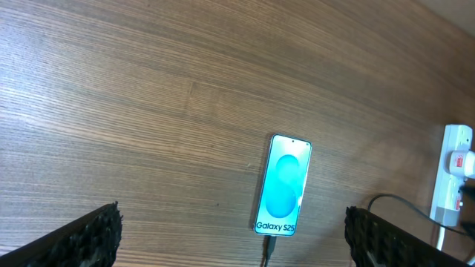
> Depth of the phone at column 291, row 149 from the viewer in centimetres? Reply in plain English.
36.0 cm from the camera.
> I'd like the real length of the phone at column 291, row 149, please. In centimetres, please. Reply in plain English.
It comes to about 14.3 cm.
